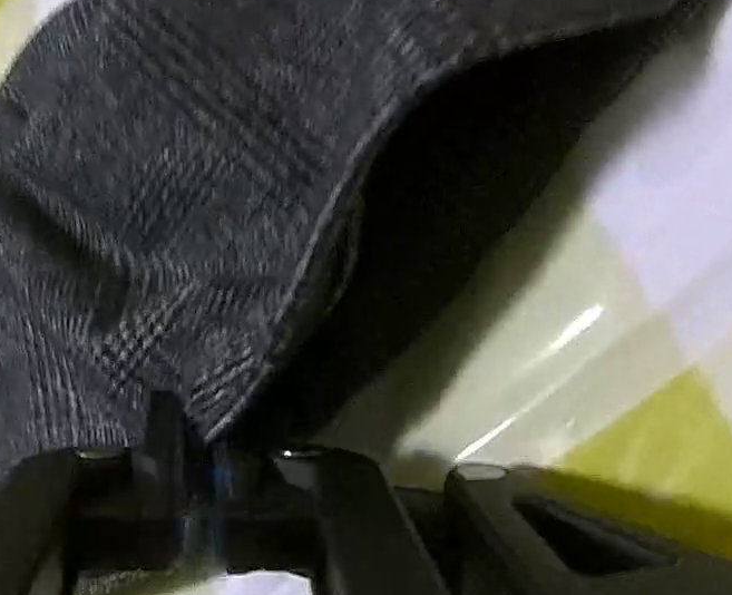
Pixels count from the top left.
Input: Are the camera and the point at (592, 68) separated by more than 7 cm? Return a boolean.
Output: True
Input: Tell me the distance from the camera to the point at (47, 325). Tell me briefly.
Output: Depth: 19.7 cm.
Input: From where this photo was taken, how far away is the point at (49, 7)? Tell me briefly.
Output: I'd say 28.8 cm.
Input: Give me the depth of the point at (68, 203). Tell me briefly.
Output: Somewhere near 20.5 cm.
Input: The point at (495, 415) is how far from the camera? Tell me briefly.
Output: About 12.5 cm.
